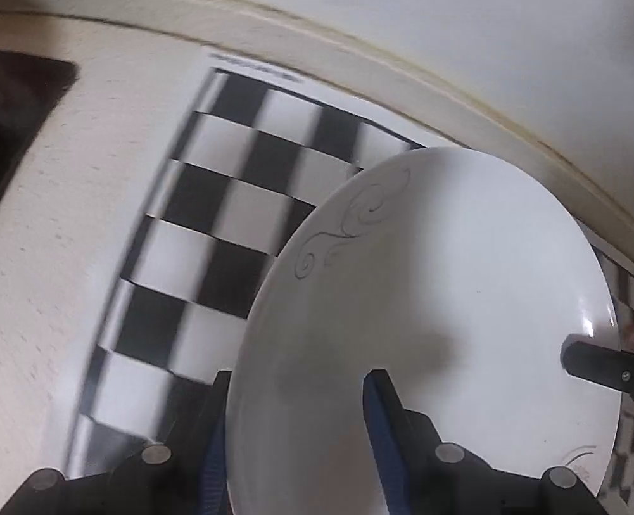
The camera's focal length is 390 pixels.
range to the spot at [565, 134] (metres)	0.257
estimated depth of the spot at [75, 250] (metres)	0.222
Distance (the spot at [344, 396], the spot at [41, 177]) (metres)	0.248
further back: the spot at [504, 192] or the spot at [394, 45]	spot at [394, 45]
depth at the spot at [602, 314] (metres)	0.164
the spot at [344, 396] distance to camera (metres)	0.136
